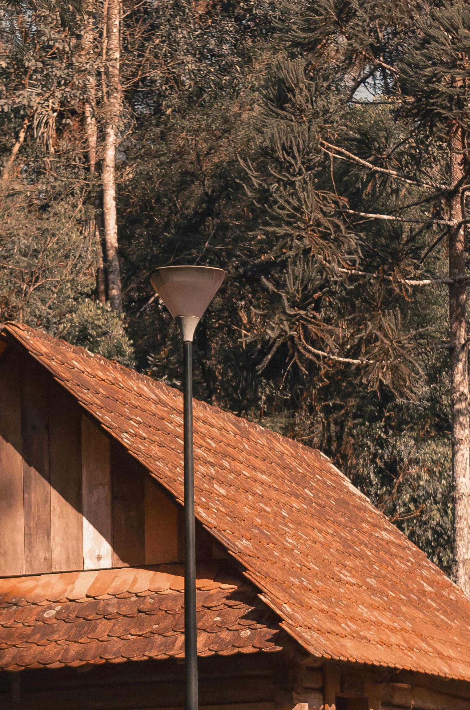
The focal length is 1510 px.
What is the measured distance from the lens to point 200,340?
107 feet

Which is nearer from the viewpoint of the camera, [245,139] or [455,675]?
[455,675]

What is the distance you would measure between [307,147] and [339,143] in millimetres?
4623

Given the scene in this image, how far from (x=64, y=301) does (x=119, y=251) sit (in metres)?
7.40

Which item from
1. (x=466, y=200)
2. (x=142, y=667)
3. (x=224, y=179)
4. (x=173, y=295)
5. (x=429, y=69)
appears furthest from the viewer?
(x=224, y=179)

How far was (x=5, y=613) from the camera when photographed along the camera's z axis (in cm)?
1376

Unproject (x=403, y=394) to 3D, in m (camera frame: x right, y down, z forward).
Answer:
(3.13, 0.74, 28.42)

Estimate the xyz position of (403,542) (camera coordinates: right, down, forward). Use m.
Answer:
(2.33, 2.60, 21.03)

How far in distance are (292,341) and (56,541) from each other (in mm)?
12664

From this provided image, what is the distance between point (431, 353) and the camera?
1205 inches

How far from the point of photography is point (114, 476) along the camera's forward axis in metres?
14.1

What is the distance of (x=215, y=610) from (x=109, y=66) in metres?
24.4

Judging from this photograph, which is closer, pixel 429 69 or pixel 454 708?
pixel 454 708

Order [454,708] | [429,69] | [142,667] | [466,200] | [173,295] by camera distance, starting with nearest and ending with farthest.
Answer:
[173,295] → [142,667] → [454,708] → [429,69] → [466,200]

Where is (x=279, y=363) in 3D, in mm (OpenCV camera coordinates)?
(844, 165, 28859)

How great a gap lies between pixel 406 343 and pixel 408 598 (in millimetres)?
9318

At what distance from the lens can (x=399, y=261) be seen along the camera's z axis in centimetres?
2684

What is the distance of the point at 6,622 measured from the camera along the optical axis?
13.6 metres

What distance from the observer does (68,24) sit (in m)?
34.5

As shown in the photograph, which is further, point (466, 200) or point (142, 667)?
point (466, 200)

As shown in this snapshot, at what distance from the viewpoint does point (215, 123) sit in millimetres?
34906

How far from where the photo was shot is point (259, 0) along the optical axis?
3745 centimetres

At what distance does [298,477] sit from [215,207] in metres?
16.5
